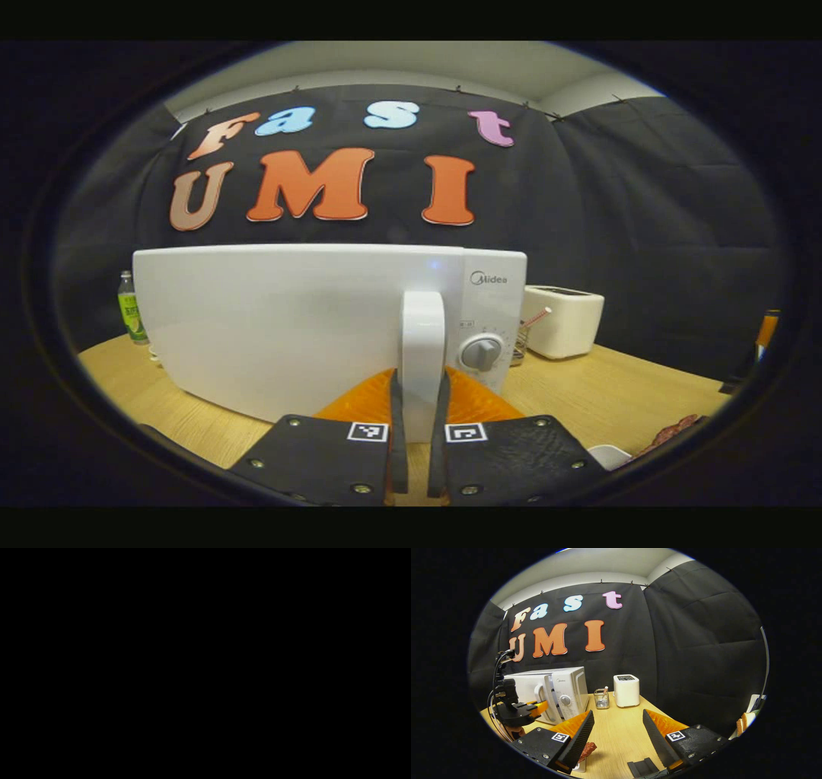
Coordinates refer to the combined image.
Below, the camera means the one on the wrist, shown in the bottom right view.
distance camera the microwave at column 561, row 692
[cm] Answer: About 32.0 centimetres.
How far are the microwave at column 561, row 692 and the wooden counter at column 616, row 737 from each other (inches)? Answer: About 10.1 inches.
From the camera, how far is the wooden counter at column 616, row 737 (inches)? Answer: About 10.0 inches.
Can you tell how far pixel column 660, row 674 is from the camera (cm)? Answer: About 81.5 centimetres.
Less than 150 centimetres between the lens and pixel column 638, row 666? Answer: Yes.
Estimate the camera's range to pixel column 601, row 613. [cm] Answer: About 77.2 centimetres.
